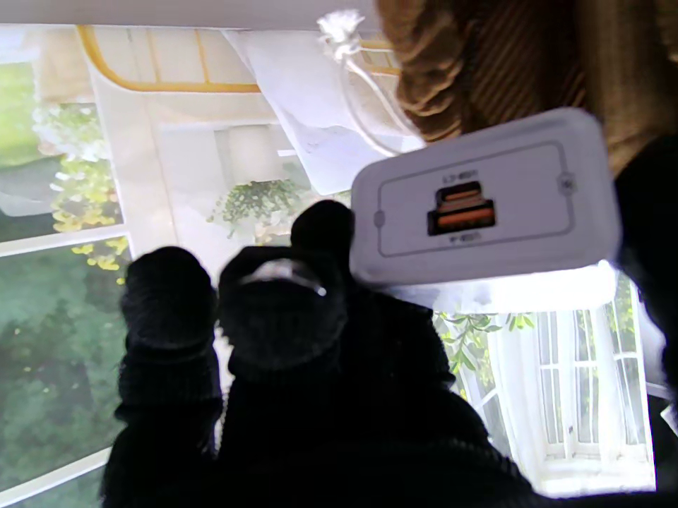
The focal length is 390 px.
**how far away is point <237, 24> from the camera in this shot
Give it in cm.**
43.4 centimetres

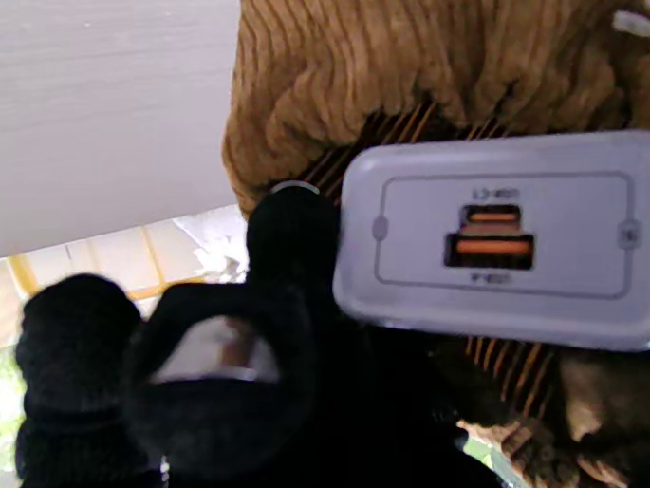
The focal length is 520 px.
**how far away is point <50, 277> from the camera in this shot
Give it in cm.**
46.7 centimetres

